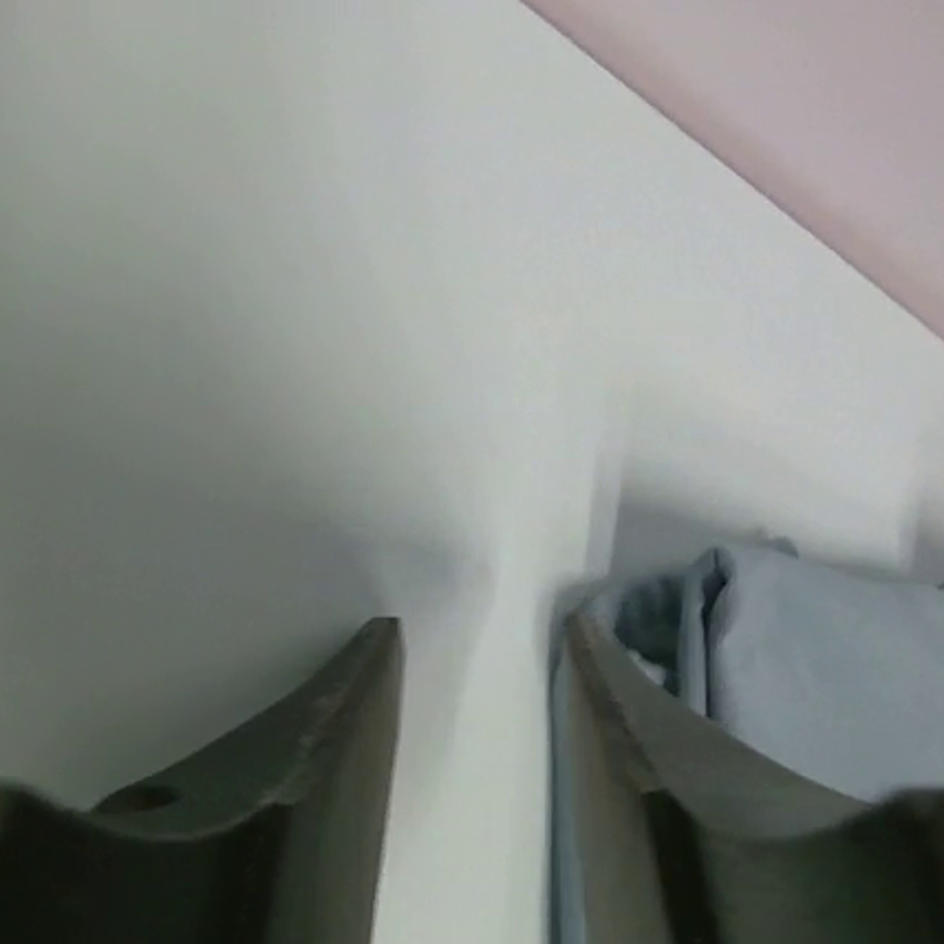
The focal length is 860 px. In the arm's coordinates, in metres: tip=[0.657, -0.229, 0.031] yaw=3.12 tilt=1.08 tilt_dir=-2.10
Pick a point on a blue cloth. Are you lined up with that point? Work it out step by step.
Blue cloth: pixel (843, 673)
Where the gripper would land, going straight down: (455, 636)
Offset right in the picture ~ 0.133 m
Offset up in the picture ~ -0.021 m
Picture right, in the arm's axes = (cos(yaw), sin(yaw)) = (cos(3.12), sin(3.12)) = (-1.000, 0.022)
Picture up, in the arm's axes = (-sin(yaw), cos(yaw)) = (-0.022, -1.000)
Move = offset right * picture right + offset up * picture up = 0.133 * (-1.000, 0.022) + (-0.021) * (-0.022, -1.000) = (-0.133, 0.024) m
Target = tip + move = (0.657, -0.229) + (-0.133, 0.024) = (0.524, -0.205) m
Length of the move = sqrt((-0.133)**2 + 0.024**2) = 0.135 m
Lined up (within 0.02 m)? 0.135 >= 0.02, so no
